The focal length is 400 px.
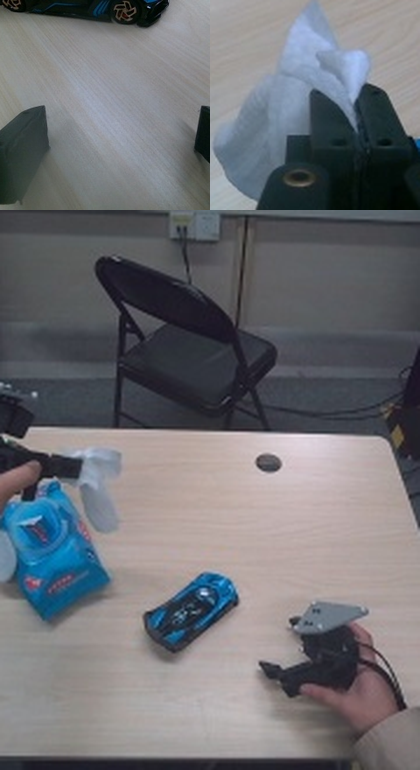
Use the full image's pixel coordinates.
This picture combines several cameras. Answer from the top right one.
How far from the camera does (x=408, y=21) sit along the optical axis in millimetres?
473

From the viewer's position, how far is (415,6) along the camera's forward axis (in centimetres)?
48.8

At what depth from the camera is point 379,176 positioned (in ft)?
0.261

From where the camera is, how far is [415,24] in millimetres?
472

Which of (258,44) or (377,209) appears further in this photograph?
(258,44)

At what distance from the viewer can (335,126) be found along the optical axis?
90 mm

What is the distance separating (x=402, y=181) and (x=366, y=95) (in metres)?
0.038

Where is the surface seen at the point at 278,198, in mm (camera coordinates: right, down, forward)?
(-6, 15, 66)

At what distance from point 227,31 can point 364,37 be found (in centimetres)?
15.1

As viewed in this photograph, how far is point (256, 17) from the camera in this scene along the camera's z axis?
1.370ft

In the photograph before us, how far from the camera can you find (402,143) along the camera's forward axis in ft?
0.266

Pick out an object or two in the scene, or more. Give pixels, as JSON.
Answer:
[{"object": "wipe", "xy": [285, 112]}]

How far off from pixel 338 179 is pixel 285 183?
1.5 cm

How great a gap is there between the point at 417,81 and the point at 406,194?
0.378 m

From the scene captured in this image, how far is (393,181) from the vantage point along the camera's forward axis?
0.262 ft

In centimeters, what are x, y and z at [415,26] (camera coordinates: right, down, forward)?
(12.0, -9.4, 47.1)
